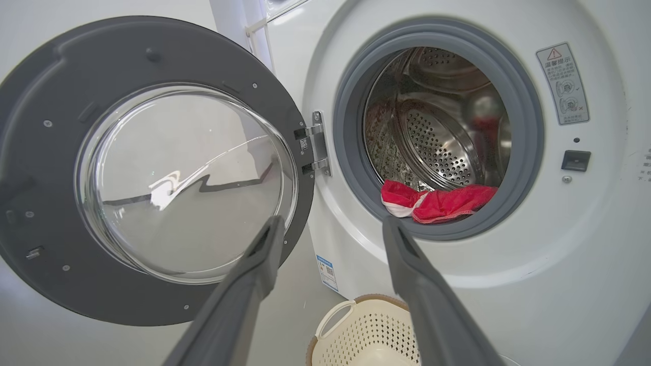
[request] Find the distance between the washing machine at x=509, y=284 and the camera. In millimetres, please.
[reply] 332 mm
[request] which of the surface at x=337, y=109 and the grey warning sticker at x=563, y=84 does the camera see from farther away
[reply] the surface at x=337, y=109
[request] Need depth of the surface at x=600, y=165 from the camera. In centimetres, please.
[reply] 23.6 cm
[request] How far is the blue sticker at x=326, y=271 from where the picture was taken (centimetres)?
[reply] 69.3 cm
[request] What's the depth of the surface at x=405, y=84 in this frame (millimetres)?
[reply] 685 mm
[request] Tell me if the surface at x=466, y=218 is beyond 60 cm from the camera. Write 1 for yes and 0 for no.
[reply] 0
